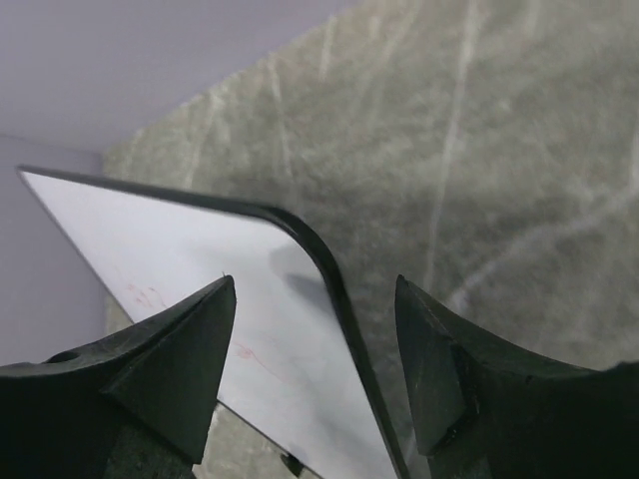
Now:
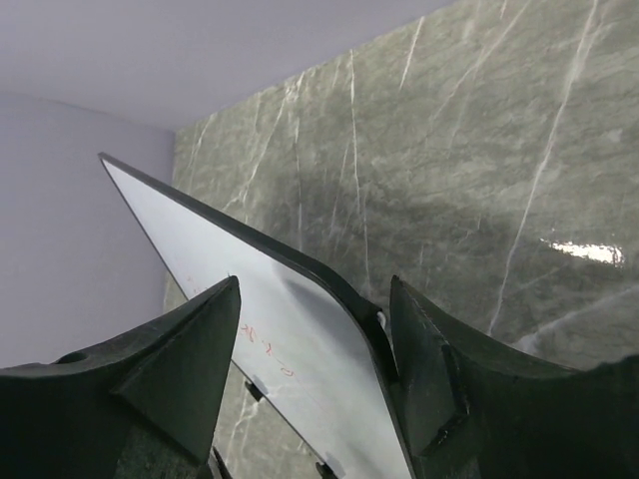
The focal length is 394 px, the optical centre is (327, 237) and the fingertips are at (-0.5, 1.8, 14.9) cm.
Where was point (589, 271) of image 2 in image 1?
[499, 224]
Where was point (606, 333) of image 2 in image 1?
[521, 276]
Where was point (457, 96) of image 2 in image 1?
[372, 85]
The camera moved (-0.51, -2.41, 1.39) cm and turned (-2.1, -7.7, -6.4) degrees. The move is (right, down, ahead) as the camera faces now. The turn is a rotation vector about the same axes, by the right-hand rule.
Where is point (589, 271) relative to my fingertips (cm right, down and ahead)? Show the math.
In image 1: (499, 224)
Lens distortion: small
Without the rotation = (499, 224) rotated by (2.1, 7.7, 6.4) degrees = (568, 232)
Disparity in y = 232 - 271 = -39 px
Pixels from centre = 232 - 237 = -5 px
Depth = (focal length * move down - pixels from centre * move ahead) / disparity = (394 * (-2.41) - (-5) * 1.39) / (-39) = (-949.54 - (-6.95)) / (-39) = -942.59 / (-39) = 24.2 cm
Right of the camera ~ 16.3 cm
Down from the camera ~ 2.2 cm
Offset = (right, down, depth) - fingertips = (16.3, 2.2, 24.2) - (-0.5, 1.8, 14.9) = (16.8, 0.4, 9.3) cm
Is that point where the fingertips would close? no
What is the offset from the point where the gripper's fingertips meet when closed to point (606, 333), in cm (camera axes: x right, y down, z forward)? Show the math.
In image 1: (521, 276)
Lens distortion: small
Without the rotation = (521, 276) rotated by (2.1, 7.7, 6.4) degrees = (585, 290)
Disparity in y = 290 - 333 = -43 px
Pixels from centre = 290 - 237 = 53 px
Depth = (focal length * move down - pixels from centre * move ahead) / disparity = (394 * (-2.41) - 53 * 1.39) / (-43) = (-949.54 - 73.67) / (-43) = -1023.21 / (-43) = 23.8 cm
Right of the camera ~ 17.2 cm
Down from the camera ~ 5.9 cm
Offset = (right, down, depth) - fingertips = (17.2, 5.9, 23.8) - (-0.5, 1.8, 14.9) = (17.7, 4.1, 8.9) cm
Is that point where the fingertips would close? no
